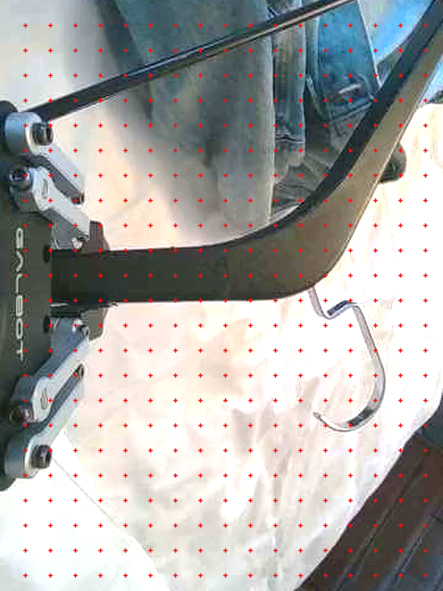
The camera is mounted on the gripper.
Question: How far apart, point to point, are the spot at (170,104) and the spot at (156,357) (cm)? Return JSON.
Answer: {"answer_cm": 27.3}

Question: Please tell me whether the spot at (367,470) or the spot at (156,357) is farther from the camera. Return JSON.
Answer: {"answer": "spot at (367,470)"}

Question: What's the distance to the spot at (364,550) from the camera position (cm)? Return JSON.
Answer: {"answer_cm": 283.1}

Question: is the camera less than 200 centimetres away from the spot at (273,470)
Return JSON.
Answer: {"answer": true}

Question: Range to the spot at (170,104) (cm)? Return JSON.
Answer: {"answer_cm": 33.1}

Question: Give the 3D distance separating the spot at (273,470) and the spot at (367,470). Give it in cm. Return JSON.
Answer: {"answer_cm": 62.2}

